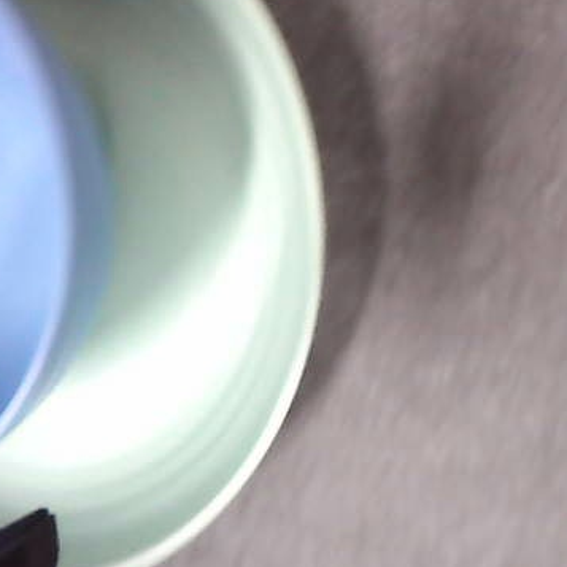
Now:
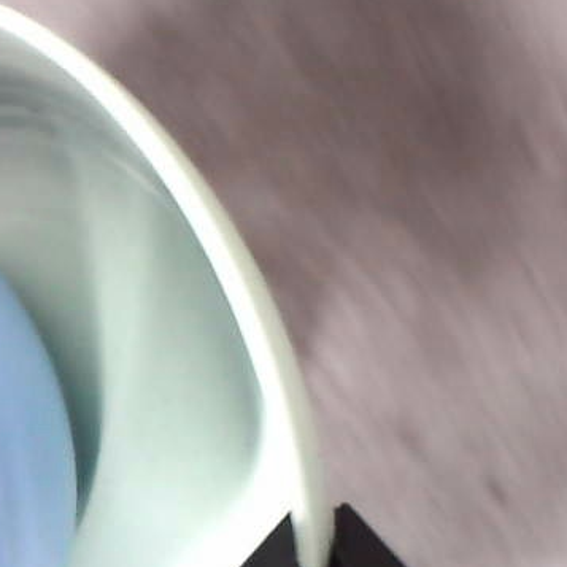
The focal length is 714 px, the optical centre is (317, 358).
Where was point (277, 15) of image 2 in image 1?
out of view
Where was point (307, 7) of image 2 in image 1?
out of view
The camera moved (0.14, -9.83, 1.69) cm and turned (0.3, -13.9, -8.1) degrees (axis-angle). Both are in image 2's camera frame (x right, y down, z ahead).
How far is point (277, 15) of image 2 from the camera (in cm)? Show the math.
In image 1: out of view, so can't triangulate
Depth ≈ 18.9 cm
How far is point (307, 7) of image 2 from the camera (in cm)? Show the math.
In image 1: out of view, so can't triangulate
Depth ≈ 18.5 cm
